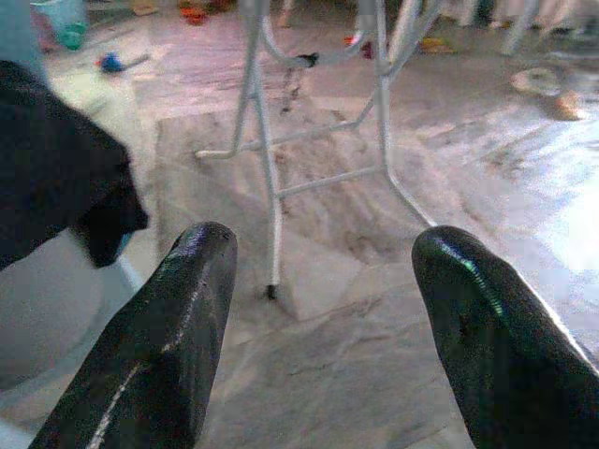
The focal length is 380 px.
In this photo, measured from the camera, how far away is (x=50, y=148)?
32.9 cm

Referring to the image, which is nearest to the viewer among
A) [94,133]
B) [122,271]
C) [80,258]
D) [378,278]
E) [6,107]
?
[6,107]

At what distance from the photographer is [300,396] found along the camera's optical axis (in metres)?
0.763

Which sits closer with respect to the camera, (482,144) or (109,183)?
(109,183)

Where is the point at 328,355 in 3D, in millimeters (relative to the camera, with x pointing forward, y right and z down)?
(821, 55, 285)

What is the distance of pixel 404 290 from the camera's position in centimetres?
93.1

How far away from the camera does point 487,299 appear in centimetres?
6.7

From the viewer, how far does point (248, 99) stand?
2.727 feet

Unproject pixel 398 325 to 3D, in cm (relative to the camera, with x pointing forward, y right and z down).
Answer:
(87.2, 22.0, 23.4)

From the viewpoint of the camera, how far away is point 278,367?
79.7 cm

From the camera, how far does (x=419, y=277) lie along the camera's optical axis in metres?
0.100

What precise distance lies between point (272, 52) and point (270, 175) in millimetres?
268

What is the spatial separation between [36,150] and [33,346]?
0.246 meters

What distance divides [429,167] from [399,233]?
33.6 cm

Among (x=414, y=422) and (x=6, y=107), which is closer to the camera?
(x=6, y=107)

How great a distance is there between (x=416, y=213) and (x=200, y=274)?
102.7 cm

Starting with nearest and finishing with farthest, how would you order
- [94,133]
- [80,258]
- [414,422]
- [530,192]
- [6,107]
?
[6,107] → [94,133] → [80,258] → [414,422] → [530,192]

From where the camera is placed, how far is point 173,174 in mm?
1148

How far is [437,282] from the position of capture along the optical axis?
8.9cm

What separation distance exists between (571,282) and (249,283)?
2.712ft

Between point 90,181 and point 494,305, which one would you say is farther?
point 90,181

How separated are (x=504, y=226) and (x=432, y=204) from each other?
0.694ft

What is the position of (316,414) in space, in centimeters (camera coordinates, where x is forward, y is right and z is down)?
(74.1, 2.8, 37.3)
